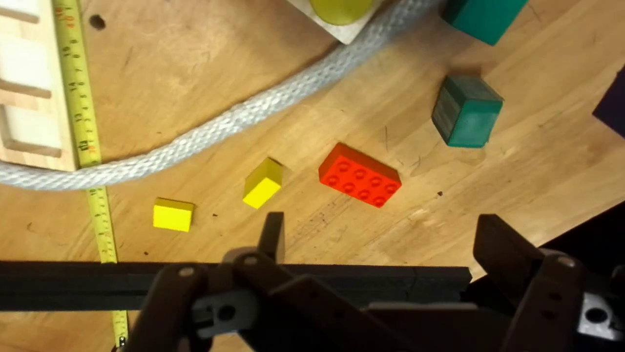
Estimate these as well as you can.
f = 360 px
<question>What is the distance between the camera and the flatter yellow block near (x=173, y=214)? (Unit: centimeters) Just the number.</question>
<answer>32.3</answer>
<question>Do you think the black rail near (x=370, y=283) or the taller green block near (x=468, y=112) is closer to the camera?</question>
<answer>taller green block</answer>
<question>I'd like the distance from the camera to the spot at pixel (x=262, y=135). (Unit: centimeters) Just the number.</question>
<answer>28.8</answer>
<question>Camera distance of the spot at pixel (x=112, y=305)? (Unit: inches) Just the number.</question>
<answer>15.3</answer>
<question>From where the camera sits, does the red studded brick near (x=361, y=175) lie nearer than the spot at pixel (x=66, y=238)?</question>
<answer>yes</answer>
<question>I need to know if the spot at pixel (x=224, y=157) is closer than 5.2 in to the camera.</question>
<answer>no</answer>
